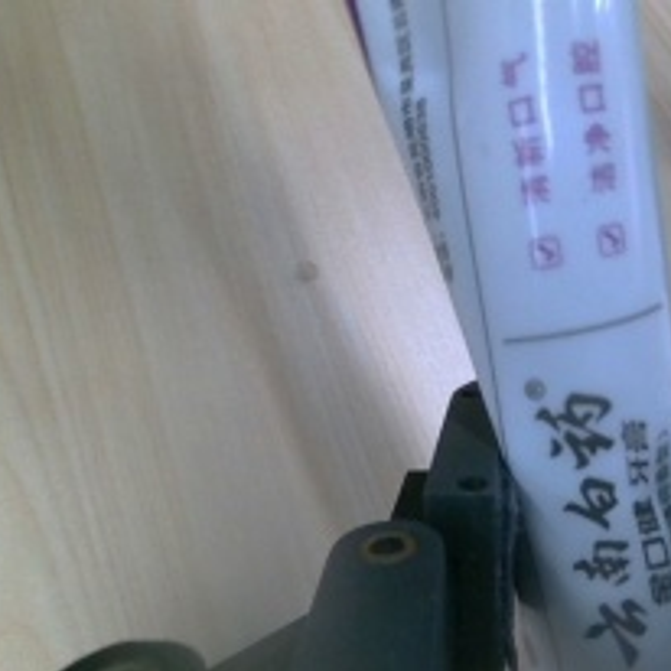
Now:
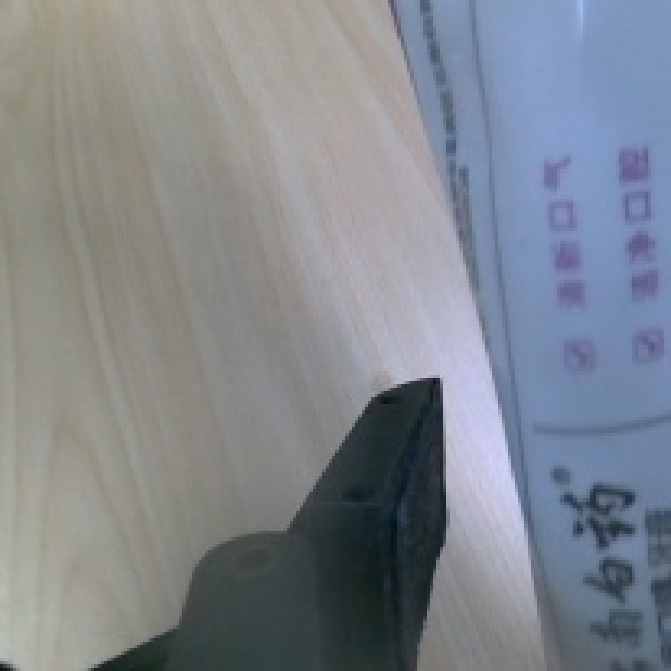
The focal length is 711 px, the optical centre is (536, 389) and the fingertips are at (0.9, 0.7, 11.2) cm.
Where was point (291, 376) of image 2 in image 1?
[211, 258]
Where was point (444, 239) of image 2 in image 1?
[378, 127]
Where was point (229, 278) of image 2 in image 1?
[148, 153]
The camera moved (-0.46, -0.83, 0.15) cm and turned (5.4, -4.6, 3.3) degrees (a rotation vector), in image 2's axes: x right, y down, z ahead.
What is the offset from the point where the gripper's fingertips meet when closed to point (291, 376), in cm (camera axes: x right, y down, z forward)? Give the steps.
Same point in image 1: (211, 258)
Lens distortion: small
With the camera's turn undone = (211, 258) rotated by (-5.4, 4.6, -3.3) degrees = (276, 346)
Disparity in y = 346 - 376 = -30 px
Pixels from centre = 346 - 389 = -43 px
Depth = (focal length × move down - pixels from centre × move ahead) / disparity = (711 × (-0.83) - (-43) × 0.15) / (-30) = (-590.13 - (-6.45)) / (-30) = -583.68 / (-30) = 19.5 cm
Right of the camera = (x - centre x) × depth / focal length = (291 - 536) × 19.5 / 711 = -6.7 cm
Down from the camera = (y - centre y) × depth / focal length = (376 - 389) × 19.5 / 711 = -0.4 cm
From the fingertips = (right, down, depth) - fingertips = (-6.7, -0.4, 19.5) - (0.9, 0.7, 11.2) = (-7.6, -1.1, 8.3) cm
If I closed now, would that point be between the fingertips? no
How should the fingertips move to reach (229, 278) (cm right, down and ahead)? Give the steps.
Same point in image 1: (148, 153)
Lens distortion: small
With the camera's turn undone = (148, 153) rotated by (-5.4, 4.6, -3.3) degrees = (217, 252)
Disparity in y = 252 - 278 = -26 px
Pixels from centre = 252 - 389 = -137 px
Depth = (focal length × move down - pixels from centre × move ahead) / disparity = (711 × (-0.83) - (-137) × 0.15) / (-26) = (-590.13 - (-20.55)) / (-26) = -569.58 / (-26) = 21.9 cm
Right of the camera = (x - centre x) × depth / focal length = (229 - 536) × 21.9 / 711 = -9.5 cm
Down from the camera = (y - centre y) × depth / focal length = (278 - 389) × 21.9 / 711 = -3.4 cm
From the fingertips = (right, down, depth) - fingertips = (-9.5, -3.4, 21.9) - (0.9, 0.7, 11.2) = (-10.4, -4.1, 10.7) cm
If I closed now, would that point be between the fingertips? no
